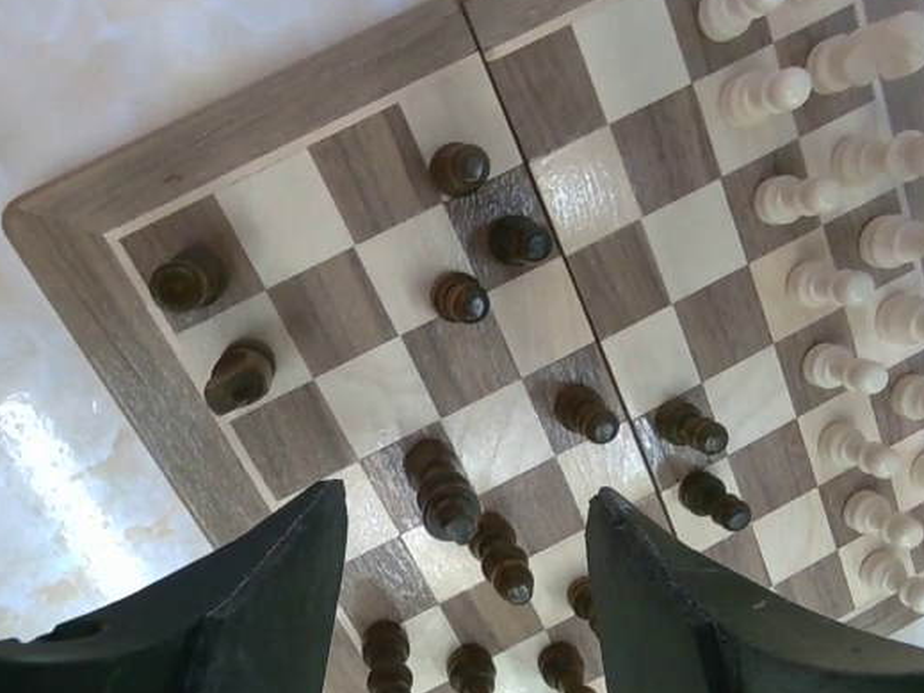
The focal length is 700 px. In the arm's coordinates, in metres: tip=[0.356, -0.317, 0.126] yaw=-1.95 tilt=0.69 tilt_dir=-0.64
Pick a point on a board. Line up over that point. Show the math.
Board: at (584, 86)
Going straight down, the gripper lands at: (413, 423)
Offset right in the image: about 0.054 m
Offset up in the image: about 0.103 m
Image right, in the arm's axes = (cos(yaw), sin(yaw)) = (cos(-1.95), sin(-1.95)) = (-0.370, -0.929)
Image up, in the arm's axes = (-sin(yaw), cos(yaw)) = (0.929, -0.370)
Move = offset right * image right + offset up * image up = 0.054 * (-0.370, -0.929) + 0.103 * (0.929, -0.370) = (0.076, -0.088) m
New position = tip + move = (0.356, -0.317) + (0.076, -0.088) = (0.432, -0.405) m
Distance to move = sqrt(0.076^2 + (-0.088)^2) = 0.116 m
Lined up before the move (within 0.02 m)? 0.116 >= 0.02, so no
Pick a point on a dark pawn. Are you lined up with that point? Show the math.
Dark pawn: at (704, 496)
Going straight down, the gripper lands at: (413, 423)
Offset right in the image: about 0.100 m
Offset up in the image: about -0.028 m
Image right, in the arm's axes = (cos(yaw), sin(yaw)) = (cos(-1.95), sin(-1.95)) = (-0.370, -0.929)
Image up, in the arm's axes = (-sin(yaw), cos(yaw)) = (0.929, -0.370)
Move = offset right * image right + offset up * image up = 0.100 * (-0.370, -0.929) + (-0.028) * (0.929, -0.370) = (-0.063, -0.083) m
New position = tip + move = (0.356, -0.317) + (-0.063, -0.083) = (0.293, -0.400) m
Distance to move = sqrt((-0.063)^2 + (-0.083)^2) = 0.104 m
Lined up (within 0.02 m)? 0.104 >= 0.02, so no
